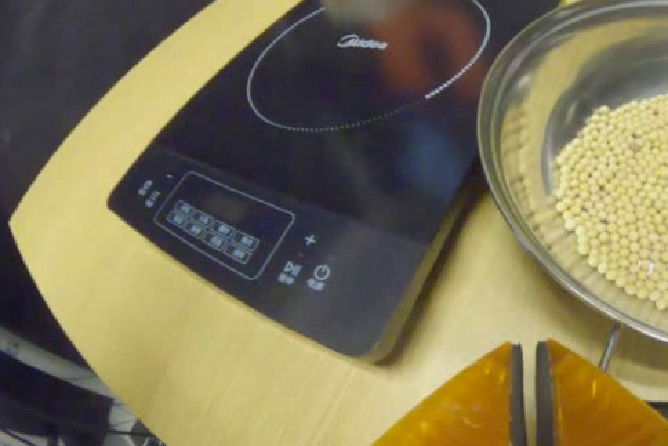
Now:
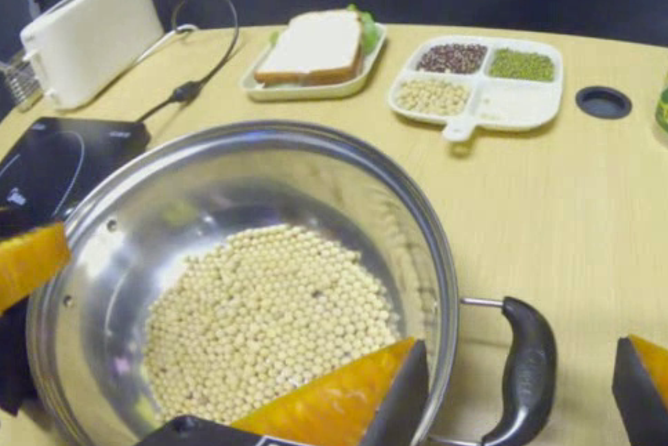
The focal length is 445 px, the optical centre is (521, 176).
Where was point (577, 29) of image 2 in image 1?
out of view
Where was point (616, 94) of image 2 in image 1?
out of view
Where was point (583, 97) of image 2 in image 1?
out of view
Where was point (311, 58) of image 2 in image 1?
out of view
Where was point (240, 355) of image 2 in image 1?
out of view
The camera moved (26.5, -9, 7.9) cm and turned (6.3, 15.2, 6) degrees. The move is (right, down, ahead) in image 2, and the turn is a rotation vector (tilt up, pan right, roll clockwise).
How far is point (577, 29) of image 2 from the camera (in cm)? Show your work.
Match in image 1: out of view, so can't triangulate
Depth by eye ≈ 65.3 cm
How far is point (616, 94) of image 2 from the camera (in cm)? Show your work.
Match in image 1: out of view, so can't triangulate
Depth by eye ≈ 44.1 cm
